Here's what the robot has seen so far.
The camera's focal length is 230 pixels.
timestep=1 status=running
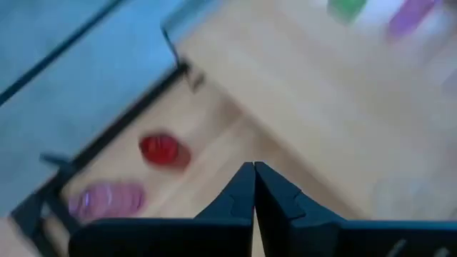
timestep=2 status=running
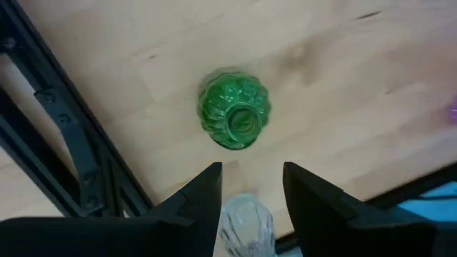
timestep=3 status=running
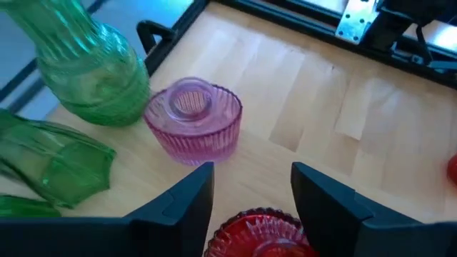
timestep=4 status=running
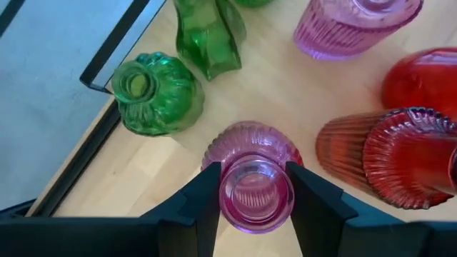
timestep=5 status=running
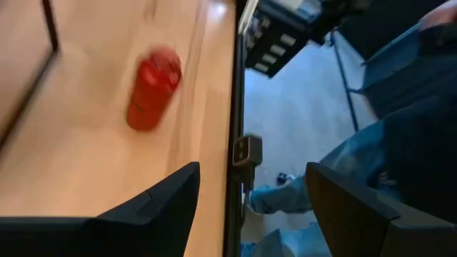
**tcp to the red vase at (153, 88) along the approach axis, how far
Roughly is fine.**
16 cm

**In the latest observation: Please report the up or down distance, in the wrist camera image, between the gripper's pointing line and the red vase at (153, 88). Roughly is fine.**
Up 1 cm

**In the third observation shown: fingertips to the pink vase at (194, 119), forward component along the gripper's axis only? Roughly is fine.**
4 cm

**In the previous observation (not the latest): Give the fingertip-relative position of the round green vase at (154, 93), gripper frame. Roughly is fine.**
Left 6 cm, up 3 cm and forward 6 cm

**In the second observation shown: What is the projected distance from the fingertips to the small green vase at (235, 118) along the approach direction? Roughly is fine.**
8 cm

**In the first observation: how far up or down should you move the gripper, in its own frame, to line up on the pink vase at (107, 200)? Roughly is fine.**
Down 15 cm

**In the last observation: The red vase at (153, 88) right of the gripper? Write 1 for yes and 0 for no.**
0

